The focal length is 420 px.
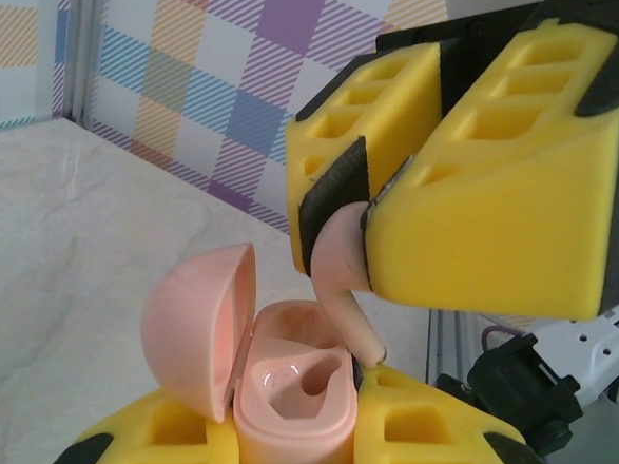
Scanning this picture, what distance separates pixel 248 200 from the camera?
2.515 feet

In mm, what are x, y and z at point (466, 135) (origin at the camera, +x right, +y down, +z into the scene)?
(26, -16, 70)

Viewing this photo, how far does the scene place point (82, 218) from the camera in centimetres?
52.0

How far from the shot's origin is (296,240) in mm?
75

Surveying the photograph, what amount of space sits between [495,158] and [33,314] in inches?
17.50

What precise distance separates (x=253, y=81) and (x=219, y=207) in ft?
0.699

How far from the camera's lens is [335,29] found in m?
0.608

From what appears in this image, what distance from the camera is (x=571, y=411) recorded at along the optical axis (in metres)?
0.349

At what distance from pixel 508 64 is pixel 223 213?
60.8 centimetres

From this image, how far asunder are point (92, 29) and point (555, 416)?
33.03 inches

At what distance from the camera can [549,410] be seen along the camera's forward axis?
349 mm

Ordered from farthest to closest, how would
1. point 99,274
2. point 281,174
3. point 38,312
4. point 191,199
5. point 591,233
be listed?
1. point 281,174
2. point 191,199
3. point 99,274
4. point 38,312
5. point 591,233

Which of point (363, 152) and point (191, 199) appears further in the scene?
point (191, 199)

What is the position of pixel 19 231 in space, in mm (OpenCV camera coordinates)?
(-335, -1, 461)

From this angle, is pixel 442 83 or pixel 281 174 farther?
pixel 281 174

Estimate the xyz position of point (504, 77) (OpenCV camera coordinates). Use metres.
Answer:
(0.035, -0.028, 0.076)

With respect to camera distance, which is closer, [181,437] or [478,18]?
[181,437]

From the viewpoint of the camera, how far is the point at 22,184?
531 mm

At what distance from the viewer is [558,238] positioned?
60mm

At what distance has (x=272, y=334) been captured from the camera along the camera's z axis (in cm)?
8.7

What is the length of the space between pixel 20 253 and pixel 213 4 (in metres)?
0.463

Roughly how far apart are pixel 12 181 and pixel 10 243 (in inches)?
5.09

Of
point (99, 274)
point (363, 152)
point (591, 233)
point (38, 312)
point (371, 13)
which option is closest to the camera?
point (591, 233)
